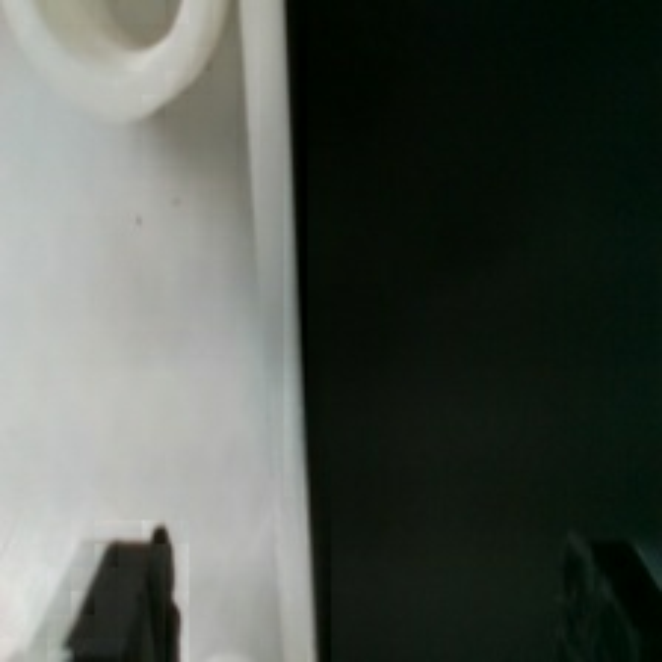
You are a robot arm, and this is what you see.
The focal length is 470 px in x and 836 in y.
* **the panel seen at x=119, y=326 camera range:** 0.104 m
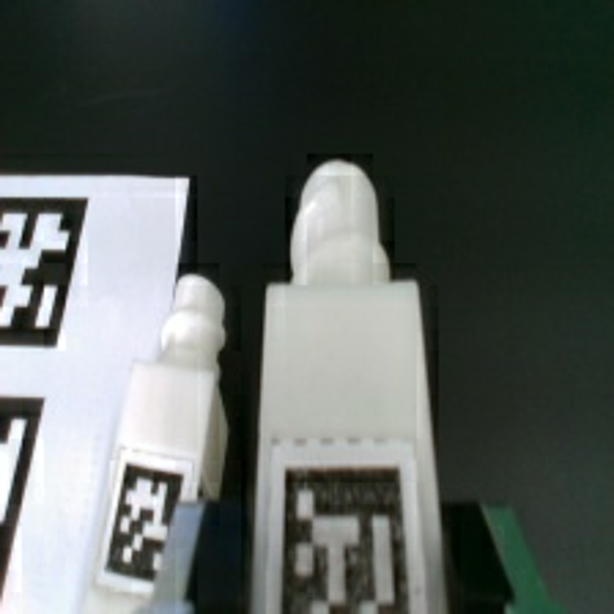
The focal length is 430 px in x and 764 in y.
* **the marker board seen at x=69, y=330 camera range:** 0.194 m
